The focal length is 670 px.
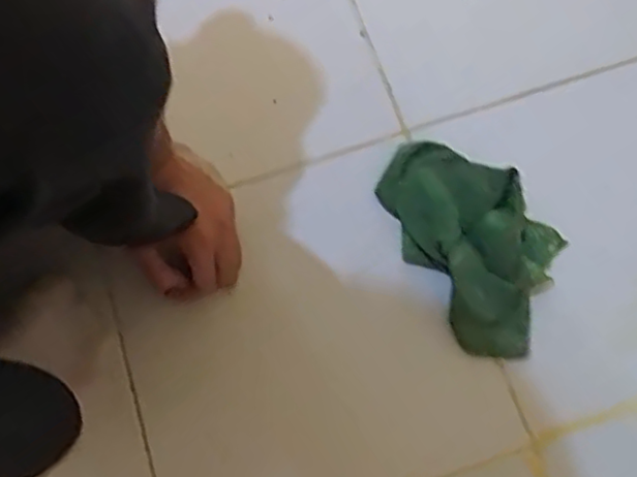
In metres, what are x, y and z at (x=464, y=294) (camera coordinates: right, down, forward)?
(0.120, 0.046, 0.549)

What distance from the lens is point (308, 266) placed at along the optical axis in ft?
2.285

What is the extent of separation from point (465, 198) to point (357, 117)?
13.6 cm

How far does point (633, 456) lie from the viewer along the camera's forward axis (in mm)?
586

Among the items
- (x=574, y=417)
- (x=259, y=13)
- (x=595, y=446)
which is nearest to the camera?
(x=574, y=417)

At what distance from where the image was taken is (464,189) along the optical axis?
568 millimetres

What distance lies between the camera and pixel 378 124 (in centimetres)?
62.5

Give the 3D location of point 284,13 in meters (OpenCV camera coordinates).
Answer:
(-0.033, -0.223, 0.670)

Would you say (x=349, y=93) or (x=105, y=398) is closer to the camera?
(x=105, y=398)

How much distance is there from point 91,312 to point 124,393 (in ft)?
0.239

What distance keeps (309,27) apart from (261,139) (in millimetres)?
132

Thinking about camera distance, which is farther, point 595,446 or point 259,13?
point 259,13

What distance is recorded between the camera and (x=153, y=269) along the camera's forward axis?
546mm

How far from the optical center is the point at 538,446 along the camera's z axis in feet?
1.732

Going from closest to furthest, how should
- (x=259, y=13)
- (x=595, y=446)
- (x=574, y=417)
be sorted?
(x=574, y=417) < (x=595, y=446) < (x=259, y=13)

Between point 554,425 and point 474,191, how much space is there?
20.0 centimetres

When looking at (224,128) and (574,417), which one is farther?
(224,128)

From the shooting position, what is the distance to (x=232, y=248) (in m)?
0.565

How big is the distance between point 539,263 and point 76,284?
0.388 meters

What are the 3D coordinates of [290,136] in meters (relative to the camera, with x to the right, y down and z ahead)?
(-0.026, -0.094, 0.626)

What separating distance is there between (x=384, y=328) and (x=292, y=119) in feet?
0.757

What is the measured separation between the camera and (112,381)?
0.560 metres

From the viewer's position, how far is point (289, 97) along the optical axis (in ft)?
2.088
